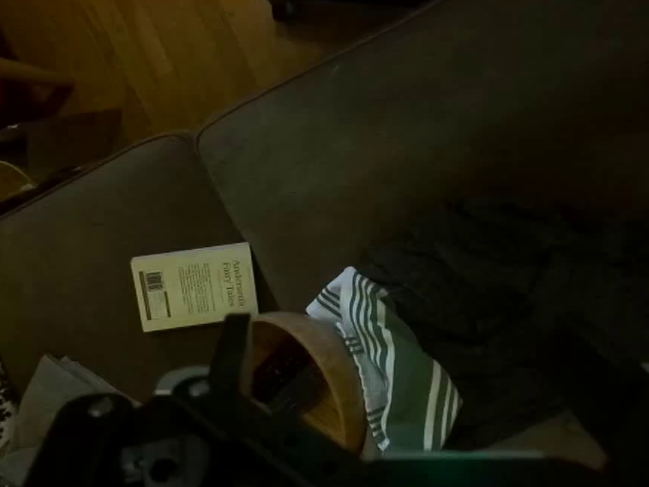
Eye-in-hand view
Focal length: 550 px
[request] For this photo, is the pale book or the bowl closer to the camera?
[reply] Should be the bowl.
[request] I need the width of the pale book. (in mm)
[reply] That'd be about 130 mm.
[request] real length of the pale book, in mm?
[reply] It comes to about 204 mm.
